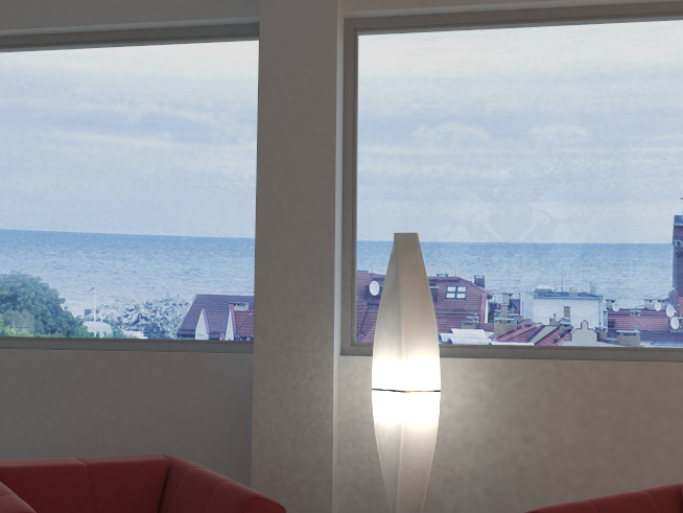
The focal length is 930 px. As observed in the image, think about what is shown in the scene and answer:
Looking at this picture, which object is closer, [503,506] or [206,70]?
[503,506]

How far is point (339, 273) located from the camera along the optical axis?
4.78m

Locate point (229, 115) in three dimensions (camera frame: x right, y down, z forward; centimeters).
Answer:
(-62, -77, 504)

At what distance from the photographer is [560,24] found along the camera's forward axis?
4.88 meters

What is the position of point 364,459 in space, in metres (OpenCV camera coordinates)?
(0.11, 1.01, 4.66)

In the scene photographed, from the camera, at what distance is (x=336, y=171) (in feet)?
15.3

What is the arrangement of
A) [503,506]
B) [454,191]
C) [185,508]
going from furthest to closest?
[454,191]
[503,506]
[185,508]

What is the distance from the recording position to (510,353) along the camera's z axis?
4722 millimetres

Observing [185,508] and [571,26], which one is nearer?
[185,508]

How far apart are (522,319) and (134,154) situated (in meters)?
2.27

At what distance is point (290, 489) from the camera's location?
14.7 ft

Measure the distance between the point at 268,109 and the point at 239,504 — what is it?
205 cm

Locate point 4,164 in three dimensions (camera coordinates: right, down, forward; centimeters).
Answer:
(-193, -53, 517)

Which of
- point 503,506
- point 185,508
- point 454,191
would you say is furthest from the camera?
point 454,191

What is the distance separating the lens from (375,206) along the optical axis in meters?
4.90

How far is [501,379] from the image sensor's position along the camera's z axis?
4619 mm

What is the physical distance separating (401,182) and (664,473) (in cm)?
189

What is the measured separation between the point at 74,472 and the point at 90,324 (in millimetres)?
1324

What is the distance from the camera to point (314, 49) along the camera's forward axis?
468 centimetres

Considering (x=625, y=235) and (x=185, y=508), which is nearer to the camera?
(x=185, y=508)

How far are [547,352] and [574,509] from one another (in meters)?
1.34

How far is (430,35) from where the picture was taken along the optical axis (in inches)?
195

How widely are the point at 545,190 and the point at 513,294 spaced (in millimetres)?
552
